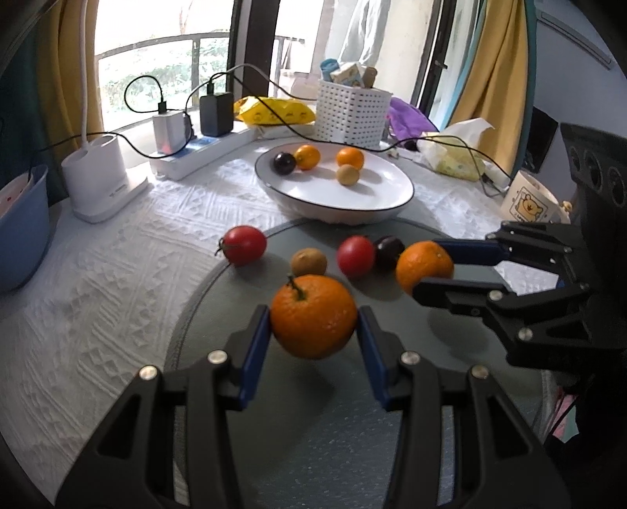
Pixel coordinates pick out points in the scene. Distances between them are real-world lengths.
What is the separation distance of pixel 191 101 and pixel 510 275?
2.006m

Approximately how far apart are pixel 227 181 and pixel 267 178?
5.9 centimetres

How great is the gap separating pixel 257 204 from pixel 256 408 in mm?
192

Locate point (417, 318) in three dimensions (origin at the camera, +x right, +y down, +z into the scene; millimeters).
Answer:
(79, 49, 161)

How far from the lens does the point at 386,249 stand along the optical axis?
7.03 inches

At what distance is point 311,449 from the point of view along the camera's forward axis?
9.4 centimetres

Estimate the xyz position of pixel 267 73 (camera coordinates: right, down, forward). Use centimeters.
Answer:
(-8.7, -35.7, 37.4)

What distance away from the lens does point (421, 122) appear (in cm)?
43.5

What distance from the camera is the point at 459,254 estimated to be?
14.2 cm

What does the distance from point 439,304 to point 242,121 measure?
1.296 feet

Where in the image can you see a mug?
(529, 202)

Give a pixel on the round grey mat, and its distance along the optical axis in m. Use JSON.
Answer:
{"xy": [314, 439], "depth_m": 0.098}

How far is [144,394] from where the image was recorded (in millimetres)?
52

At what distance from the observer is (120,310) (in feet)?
0.430

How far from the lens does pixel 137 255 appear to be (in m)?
0.170

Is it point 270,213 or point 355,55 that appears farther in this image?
point 355,55

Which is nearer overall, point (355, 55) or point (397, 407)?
point (397, 407)

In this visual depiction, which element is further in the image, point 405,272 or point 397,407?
point 405,272

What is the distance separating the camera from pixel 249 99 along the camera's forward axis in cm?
35.2
